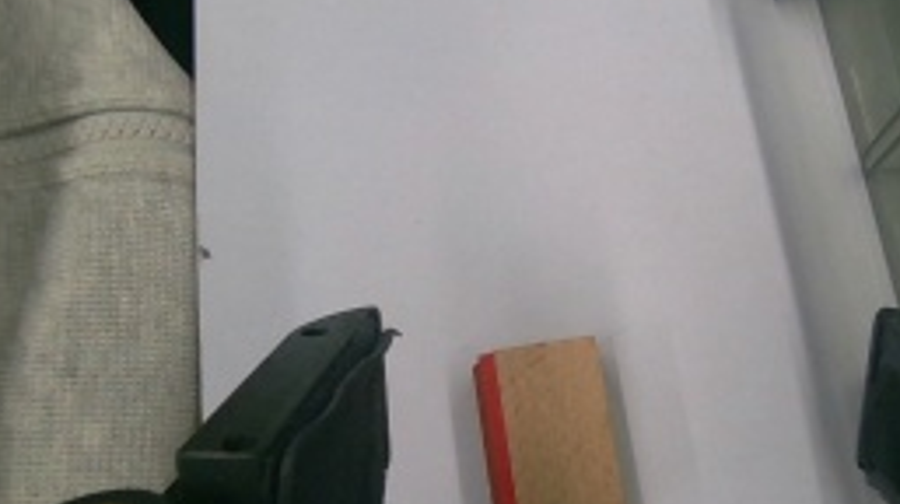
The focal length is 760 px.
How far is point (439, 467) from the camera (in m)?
0.158
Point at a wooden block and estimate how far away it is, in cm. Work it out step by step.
Position in the image: (541, 383)
Edges: (484, 446), (612, 427)
Apparent size = √((612 − 484)² + (446 − 427)²) = 129 px
Real size ≈ 2.5 cm
Distance = focal length × real size ÷ apparent size = 760 × 2.5 ÷ 129 = 14.7 cm
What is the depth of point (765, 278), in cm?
16.8
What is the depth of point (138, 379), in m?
0.169
